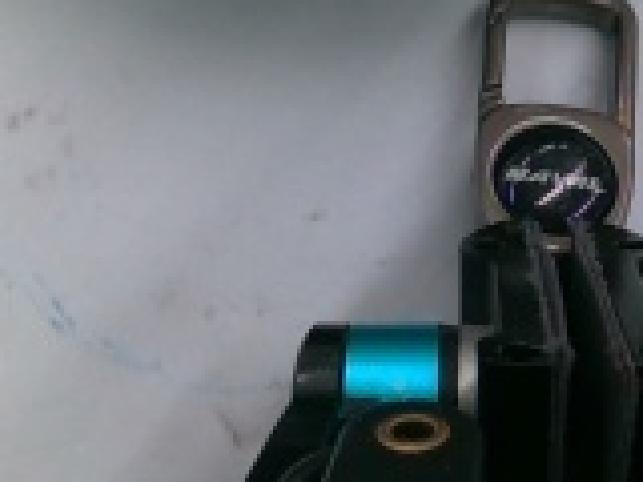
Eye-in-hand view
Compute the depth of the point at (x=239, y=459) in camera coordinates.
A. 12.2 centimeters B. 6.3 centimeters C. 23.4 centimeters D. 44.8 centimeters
A
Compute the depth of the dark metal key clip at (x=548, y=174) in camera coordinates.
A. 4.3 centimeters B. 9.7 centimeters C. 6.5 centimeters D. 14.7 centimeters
B
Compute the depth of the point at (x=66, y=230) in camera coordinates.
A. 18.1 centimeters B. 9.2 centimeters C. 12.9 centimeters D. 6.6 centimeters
C
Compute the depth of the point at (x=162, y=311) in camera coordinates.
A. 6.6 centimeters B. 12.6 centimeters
B
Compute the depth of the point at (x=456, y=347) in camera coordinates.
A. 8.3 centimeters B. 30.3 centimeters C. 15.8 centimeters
A
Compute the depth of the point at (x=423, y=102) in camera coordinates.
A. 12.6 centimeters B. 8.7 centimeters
A
